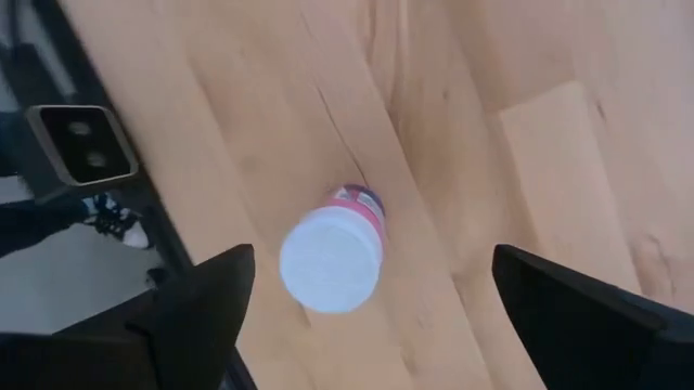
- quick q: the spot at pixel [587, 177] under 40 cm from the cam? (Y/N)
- Y.
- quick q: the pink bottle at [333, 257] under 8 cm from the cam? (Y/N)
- N.
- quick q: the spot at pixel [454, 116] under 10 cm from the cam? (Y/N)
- N.
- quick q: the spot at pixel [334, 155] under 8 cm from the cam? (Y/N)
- N.
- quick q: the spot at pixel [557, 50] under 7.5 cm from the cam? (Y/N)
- N.
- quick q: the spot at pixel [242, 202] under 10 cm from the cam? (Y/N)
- N.
